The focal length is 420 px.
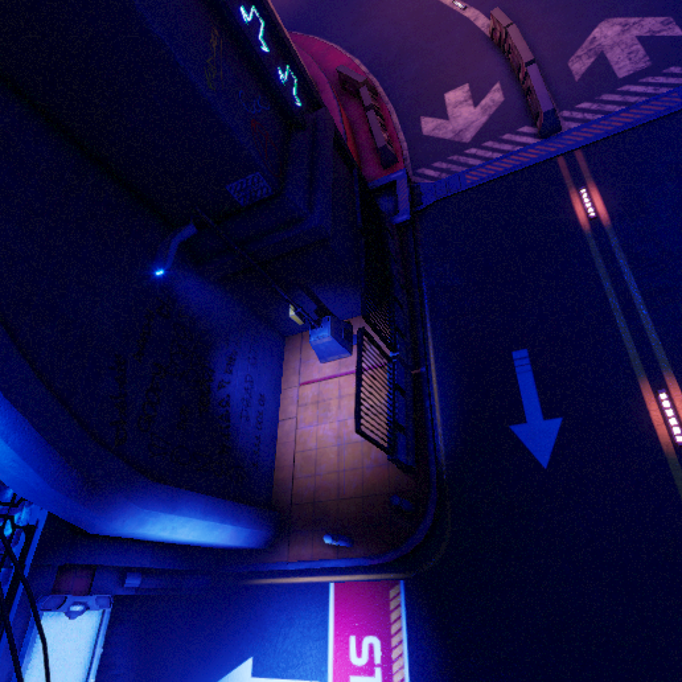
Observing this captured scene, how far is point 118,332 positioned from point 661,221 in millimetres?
12654

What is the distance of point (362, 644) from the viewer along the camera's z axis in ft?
28.8

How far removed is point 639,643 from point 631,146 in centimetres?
1201

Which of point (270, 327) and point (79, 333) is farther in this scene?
point (270, 327)

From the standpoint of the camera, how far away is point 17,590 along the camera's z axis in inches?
297

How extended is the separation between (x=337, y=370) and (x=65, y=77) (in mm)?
8493

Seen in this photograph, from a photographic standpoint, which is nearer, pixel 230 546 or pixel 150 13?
pixel 150 13

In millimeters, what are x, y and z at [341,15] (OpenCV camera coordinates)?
(141, -17996, 24569)

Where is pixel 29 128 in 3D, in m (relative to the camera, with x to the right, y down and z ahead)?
(-5.56, -3.78, 8.22)

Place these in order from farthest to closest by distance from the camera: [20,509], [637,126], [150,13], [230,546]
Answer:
[637,126], [230,546], [20,509], [150,13]

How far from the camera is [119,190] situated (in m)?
9.66

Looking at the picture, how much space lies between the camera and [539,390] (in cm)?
955

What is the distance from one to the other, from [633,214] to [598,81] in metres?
5.67

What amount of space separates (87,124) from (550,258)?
1085 cm

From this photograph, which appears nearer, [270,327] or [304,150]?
[304,150]

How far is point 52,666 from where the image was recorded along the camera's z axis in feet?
24.1

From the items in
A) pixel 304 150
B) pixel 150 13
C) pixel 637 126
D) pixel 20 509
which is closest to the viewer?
pixel 150 13

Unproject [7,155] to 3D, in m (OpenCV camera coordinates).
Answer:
(-5.60, -3.11, 7.72)

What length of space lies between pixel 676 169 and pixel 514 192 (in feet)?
13.0

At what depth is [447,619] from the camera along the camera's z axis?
324 inches

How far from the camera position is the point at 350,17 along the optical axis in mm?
23858

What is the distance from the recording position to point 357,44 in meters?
22.0

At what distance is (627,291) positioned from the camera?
31.7ft
